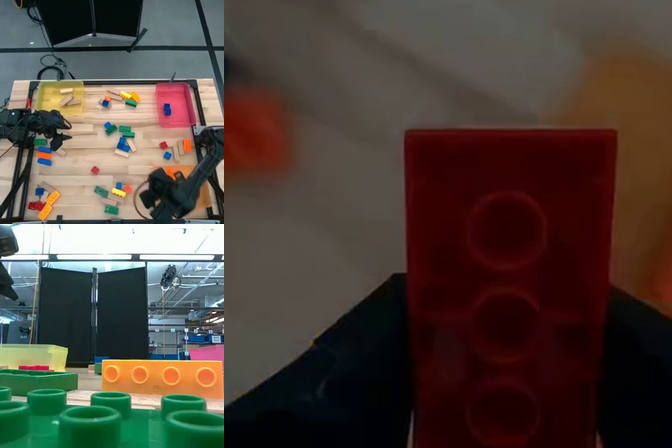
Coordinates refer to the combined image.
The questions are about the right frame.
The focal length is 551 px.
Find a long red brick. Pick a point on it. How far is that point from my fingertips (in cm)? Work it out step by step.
Where the fingertips would meet: pixel (504, 295), depth: about 10.9 cm
Long red brick: pixel (507, 233), depth: about 8.4 cm
Ahead = object depth - fingertip depth = 8.4 - 10.9 = -2.5 cm
Right of the fingertips: about -0.2 cm
Down from the fingertips: about -1.4 cm
Total distance = sqrt(ahead^2 + right^2 + down^2) = sqrt((-2.5)^2 + (-0.2)^2 + (-1.4)^2) = 2.9 cm
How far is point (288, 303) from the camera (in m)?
0.261
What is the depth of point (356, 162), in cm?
26.1
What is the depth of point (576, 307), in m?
0.086
